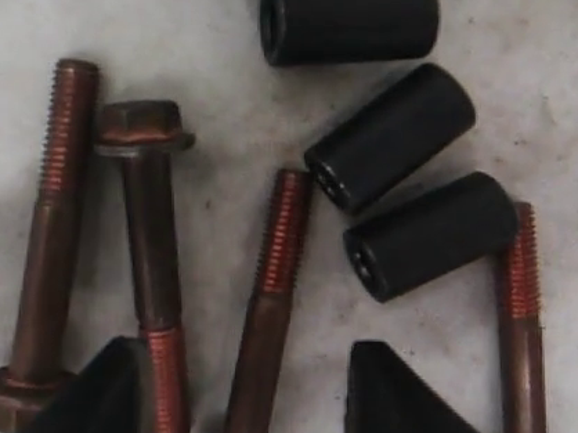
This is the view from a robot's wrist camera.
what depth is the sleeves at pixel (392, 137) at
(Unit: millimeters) 133 millimeters
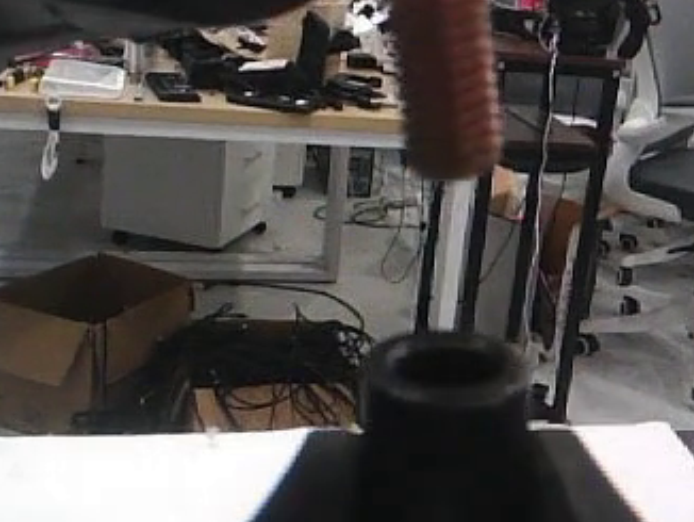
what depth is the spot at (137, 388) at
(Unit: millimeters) 2144 millimeters
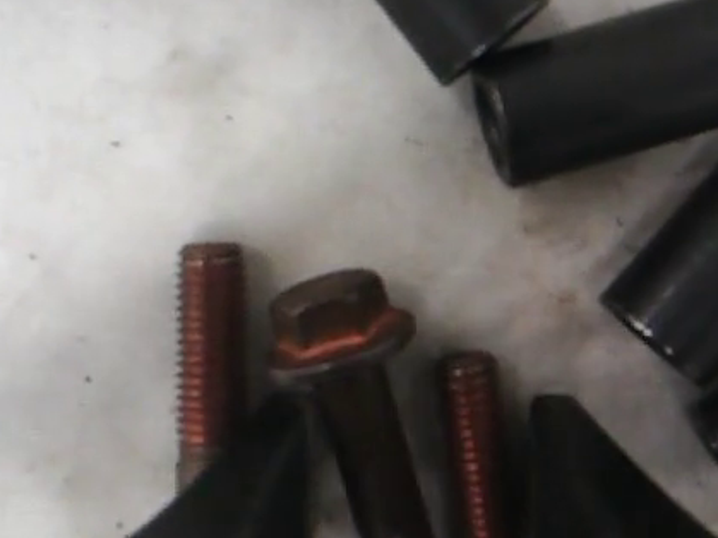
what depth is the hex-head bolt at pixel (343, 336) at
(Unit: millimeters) 104 millimeters
